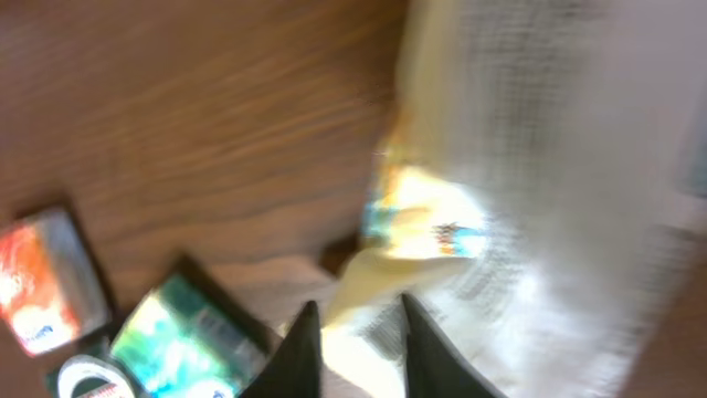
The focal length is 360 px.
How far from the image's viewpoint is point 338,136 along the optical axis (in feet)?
0.578

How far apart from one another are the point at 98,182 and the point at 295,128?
0.432 feet

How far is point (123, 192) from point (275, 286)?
0.355 feet

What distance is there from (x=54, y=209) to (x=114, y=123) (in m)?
0.076

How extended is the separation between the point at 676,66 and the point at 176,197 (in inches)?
9.53

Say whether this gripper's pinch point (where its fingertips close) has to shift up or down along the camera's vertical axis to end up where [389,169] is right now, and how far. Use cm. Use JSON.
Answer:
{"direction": "up", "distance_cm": 4.7}

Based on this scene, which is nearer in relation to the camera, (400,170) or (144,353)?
(400,170)

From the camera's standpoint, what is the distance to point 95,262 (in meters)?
0.226

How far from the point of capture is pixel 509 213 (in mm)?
137

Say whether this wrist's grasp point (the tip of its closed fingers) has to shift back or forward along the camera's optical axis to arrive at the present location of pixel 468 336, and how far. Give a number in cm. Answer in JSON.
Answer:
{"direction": "forward", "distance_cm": 3.5}

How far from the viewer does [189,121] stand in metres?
0.194

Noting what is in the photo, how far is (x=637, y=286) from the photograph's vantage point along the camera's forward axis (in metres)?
0.156

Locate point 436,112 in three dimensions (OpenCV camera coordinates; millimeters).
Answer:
(33, -33, 137)

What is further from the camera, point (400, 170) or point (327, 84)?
point (327, 84)

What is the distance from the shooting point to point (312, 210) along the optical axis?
0.610 ft

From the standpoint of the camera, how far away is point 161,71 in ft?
0.632

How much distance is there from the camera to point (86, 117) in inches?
8.23

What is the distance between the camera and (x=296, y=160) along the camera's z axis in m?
0.183

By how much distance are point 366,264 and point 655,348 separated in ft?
0.443

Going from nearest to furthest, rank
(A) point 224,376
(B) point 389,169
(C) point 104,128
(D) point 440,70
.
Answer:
(D) point 440,70
(B) point 389,169
(A) point 224,376
(C) point 104,128

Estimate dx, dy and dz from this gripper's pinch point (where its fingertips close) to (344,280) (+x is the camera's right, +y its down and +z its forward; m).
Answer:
(-0.003, 0.001, 0.063)

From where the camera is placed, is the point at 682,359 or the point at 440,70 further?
the point at 682,359

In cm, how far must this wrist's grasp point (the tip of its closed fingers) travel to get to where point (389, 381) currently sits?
5.5

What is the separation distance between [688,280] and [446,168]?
0.117m

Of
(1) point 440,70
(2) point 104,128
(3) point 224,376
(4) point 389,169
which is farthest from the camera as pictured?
(2) point 104,128

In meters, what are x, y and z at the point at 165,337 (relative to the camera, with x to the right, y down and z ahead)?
(-0.097, 0.074, 0.187)

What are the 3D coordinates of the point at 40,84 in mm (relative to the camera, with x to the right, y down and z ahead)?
(-186, -68, 213)
